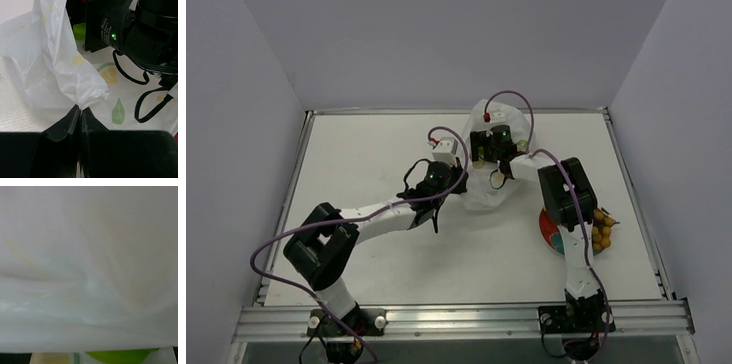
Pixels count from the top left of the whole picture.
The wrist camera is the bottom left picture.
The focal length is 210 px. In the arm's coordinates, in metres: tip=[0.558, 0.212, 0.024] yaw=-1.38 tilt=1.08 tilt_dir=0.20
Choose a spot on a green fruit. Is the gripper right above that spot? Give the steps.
Green fruit: at (121, 357)
Where the gripper would land: (103, 311)
Gap right in the image ~ 0.013 m
Gap up in the image ~ -0.033 m
Image right, in the arm's axes = (cos(yaw), sin(yaw)) = (cos(-1.38), sin(-1.38)) = (0.190, -0.982)
Image up, in the arm's axes = (-sin(yaw), cos(yaw)) = (0.982, 0.190)
Move = gap right * image right + gap up * image up = 0.013 * (0.190, -0.982) + (-0.033) * (0.982, 0.190) = (-0.030, -0.019) m
Goal = tip + move = (0.558, 0.212) + (-0.030, -0.019) = (0.528, 0.193) m
Length of the move = sqrt((-0.030)**2 + (-0.019)**2) = 0.036 m
Lined up (within 0.02 m)? 0.036 >= 0.02, so no
